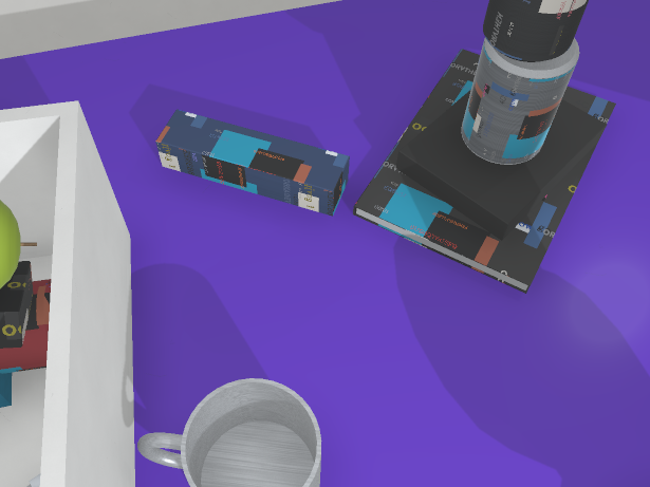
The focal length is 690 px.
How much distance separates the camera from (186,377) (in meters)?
0.548

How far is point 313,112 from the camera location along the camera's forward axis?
71.4 cm

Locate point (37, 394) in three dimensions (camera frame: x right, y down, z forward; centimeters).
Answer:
(-22.7, 12.0, 53.4)

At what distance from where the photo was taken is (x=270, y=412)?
1.669 ft

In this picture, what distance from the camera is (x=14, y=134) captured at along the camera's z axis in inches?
18.97

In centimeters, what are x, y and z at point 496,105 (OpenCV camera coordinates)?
(14.0, -11.4, 57.2)

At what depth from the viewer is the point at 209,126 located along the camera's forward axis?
25.59 inches

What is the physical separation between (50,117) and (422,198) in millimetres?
328

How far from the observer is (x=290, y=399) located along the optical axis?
18.48 inches

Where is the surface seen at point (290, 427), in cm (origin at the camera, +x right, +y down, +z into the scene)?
(-2.6, 13.9, 51.9)

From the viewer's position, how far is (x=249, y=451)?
0.513 m

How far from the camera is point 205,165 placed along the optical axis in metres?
0.643

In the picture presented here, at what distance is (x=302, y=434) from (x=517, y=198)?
27.6cm

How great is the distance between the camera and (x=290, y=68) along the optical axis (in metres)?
0.751
